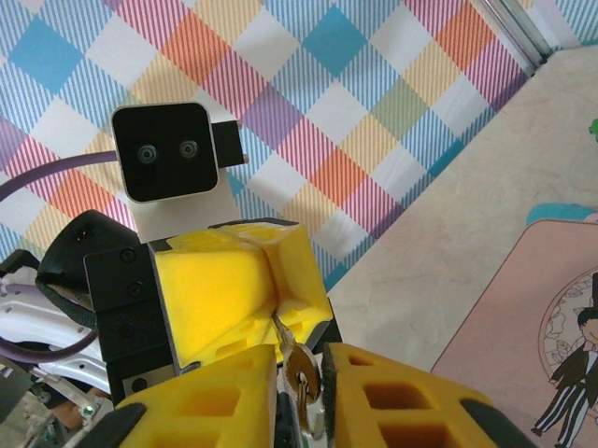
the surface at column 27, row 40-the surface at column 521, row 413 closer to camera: the surface at column 521, row 413
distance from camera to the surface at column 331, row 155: 71.8 centimeters
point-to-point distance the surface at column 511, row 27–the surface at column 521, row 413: 70.0 centimeters
